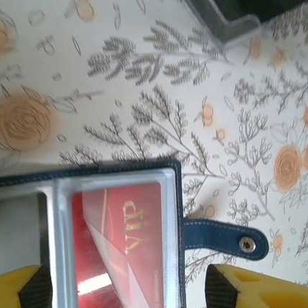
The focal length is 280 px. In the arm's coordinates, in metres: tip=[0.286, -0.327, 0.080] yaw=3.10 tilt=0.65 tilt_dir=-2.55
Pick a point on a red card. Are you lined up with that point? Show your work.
Red card: at (116, 239)
Where the gripper would land, going straight down: (71, 237)
Error right in the image ≈ 0.024 m
Error up in the image ≈ -0.005 m
Image right, in the arm's axes = (cos(yaw), sin(yaw)) = (cos(3.10), sin(3.10)) = (-0.999, 0.042)
Image up, in the arm's axes = (-sin(yaw), cos(yaw)) = (-0.042, -0.999)
Move = error right × image right + error up × image up = 0.024 × (-0.999, 0.042) + (-0.005) × (-0.042, -0.999) = (-0.024, 0.006) m
New position = tip + move = (0.286, -0.327) + (-0.024, 0.006) = (0.262, -0.321) m
Distance to move = √((-0.024)² + 0.006²) = 0.025 m
Lined up (within 0.02 m)? 0.025 ≥ 0.02, so no
